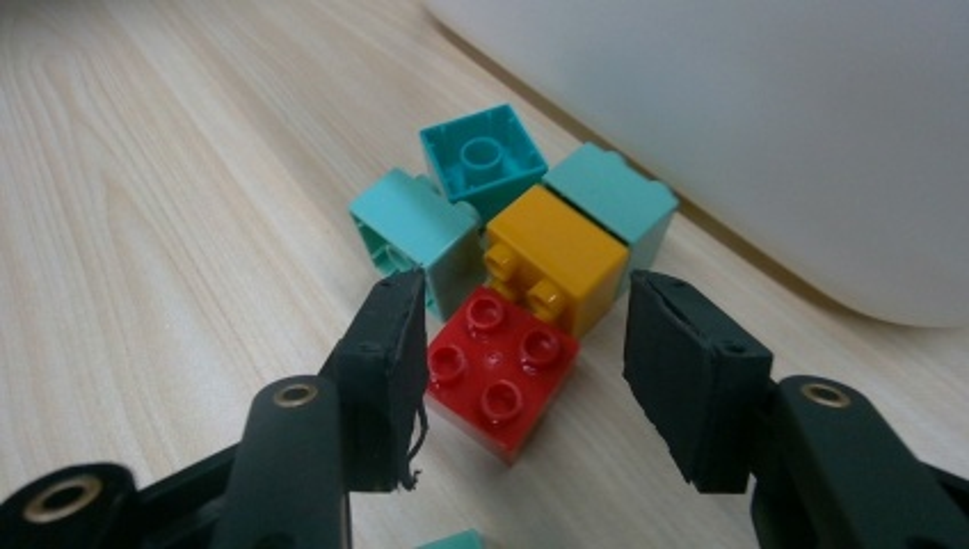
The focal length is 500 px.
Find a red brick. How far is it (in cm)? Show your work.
Location: (497, 374)
Endpoints: (439, 334), (547, 403)
Size in pixels = sqrt((547 - 439)^2 + (403 - 334)^2) = 128 px
Actual size: about 3.1 cm
Distance = focal length * actual size / size in pixels = 500 * 3.1 / 128 = 12.1 cm
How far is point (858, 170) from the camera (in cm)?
10.4
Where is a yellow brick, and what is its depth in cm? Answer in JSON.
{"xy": [554, 255], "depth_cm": 12.2}
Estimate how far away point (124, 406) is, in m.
0.142
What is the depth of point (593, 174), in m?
0.134
